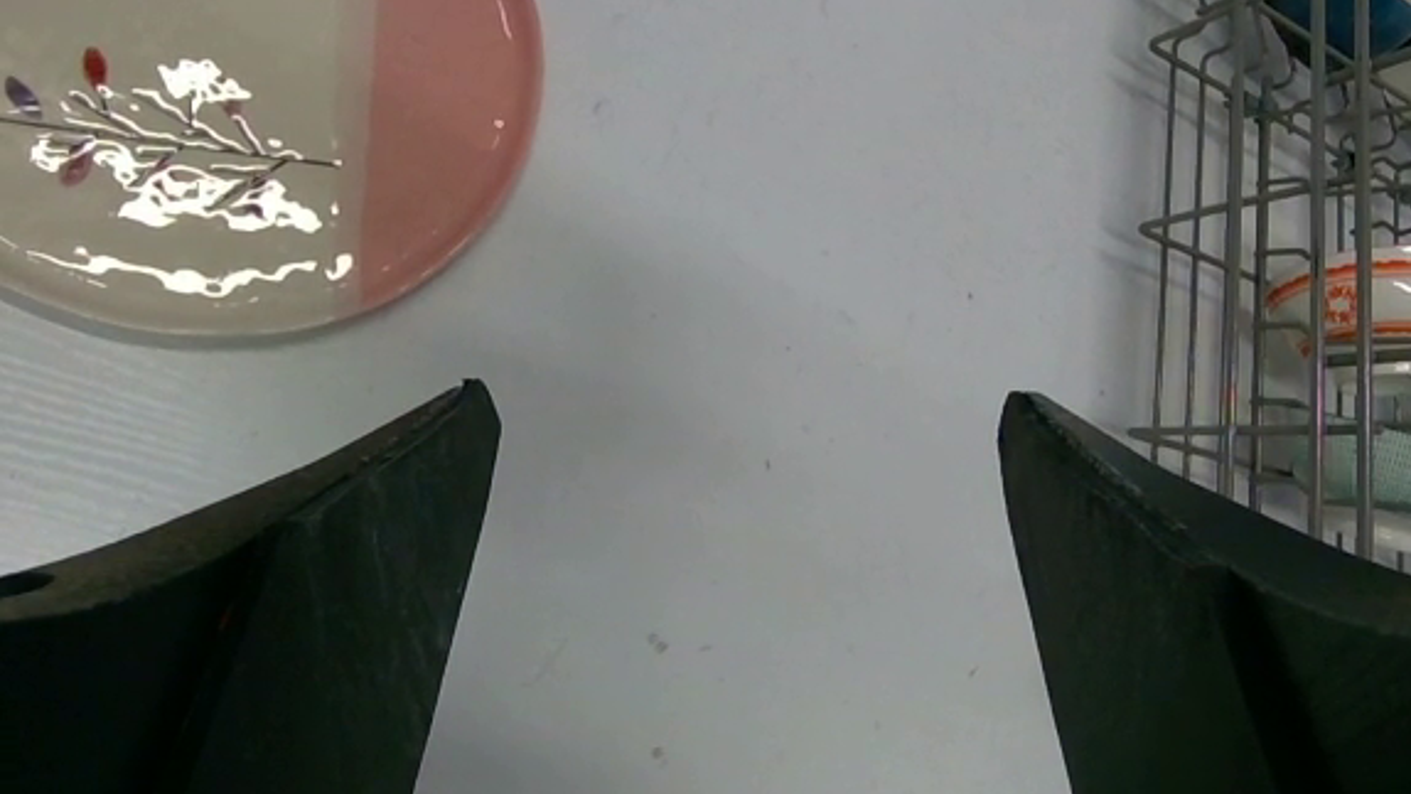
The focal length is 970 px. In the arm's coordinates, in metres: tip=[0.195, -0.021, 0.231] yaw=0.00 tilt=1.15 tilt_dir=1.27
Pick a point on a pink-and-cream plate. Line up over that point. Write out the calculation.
Pink-and-cream plate: at (271, 30)
Spot straight below the gripper: (420, 438)
Gap right in the image ≈ -0.060 m
Gap up in the image ≈ 0.133 m
Image right, in the arm's axes = (cos(yaw), sin(yaw)) = (cos(0.00), sin(0.00)) = (1.000, 0.000)
Image up, in the arm's axes = (-sin(yaw), cos(yaw)) = (0.000, 1.000)
Move = gap right · image right + gap up · image up = -0.060 · (1.000, 0.000) + 0.133 · (0.000, 1.000) = (-0.060, 0.133) m
Target = tip + move = (0.195, -0.021) + (-0.060, 0.133) = (0.135, 0.112) m
Distance to move = √((-0.060)² + 0.133²) = 0.146 m
Lined up to begin with (within 0.02 m)? 0.146 ≥ 0.02, so no
